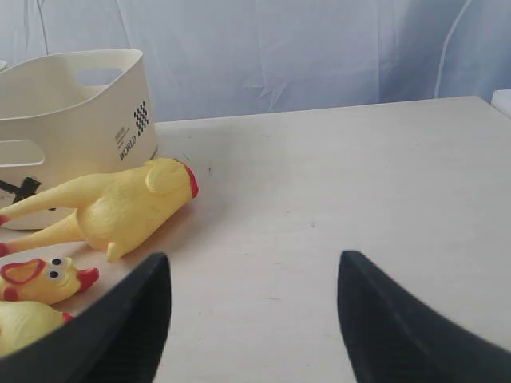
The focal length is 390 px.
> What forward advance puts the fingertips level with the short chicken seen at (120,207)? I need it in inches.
9.4 in
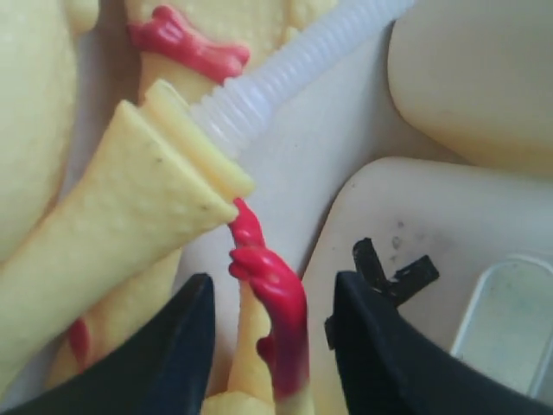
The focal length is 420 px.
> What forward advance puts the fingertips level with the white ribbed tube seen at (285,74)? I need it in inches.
0.4 in
